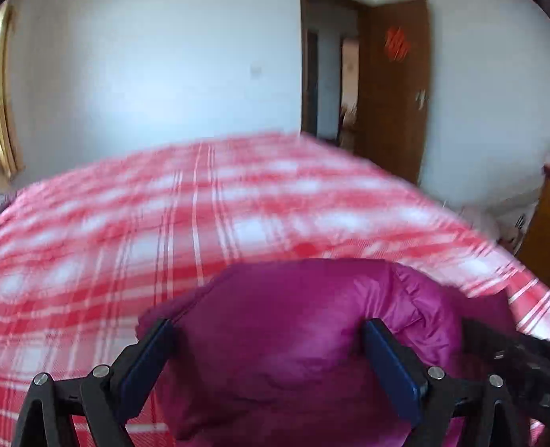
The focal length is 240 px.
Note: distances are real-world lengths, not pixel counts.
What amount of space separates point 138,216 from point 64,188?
568mm

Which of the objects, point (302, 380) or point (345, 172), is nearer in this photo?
point (302, 380)

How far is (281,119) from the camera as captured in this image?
6.672ft

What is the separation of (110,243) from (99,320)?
0.17m

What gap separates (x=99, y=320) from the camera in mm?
208

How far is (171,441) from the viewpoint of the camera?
108mm

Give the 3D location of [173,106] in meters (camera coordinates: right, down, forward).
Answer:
(-0.804, -0.973, 1.703)

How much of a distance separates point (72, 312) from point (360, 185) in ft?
1.81

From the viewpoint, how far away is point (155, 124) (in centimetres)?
171.5

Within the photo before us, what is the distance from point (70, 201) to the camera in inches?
20.11

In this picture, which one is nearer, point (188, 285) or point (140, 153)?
point (188, 285)

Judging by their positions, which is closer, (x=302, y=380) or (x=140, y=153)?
(x=302, y=380)

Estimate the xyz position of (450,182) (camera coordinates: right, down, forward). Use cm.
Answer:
(156.1, -40.9, 174.9)

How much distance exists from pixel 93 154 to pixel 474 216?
2986mm

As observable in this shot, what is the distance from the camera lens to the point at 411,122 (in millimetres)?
1952

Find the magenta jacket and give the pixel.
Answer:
(304, 316)

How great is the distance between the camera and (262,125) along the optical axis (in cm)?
201.5

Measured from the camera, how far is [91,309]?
21.9 cm
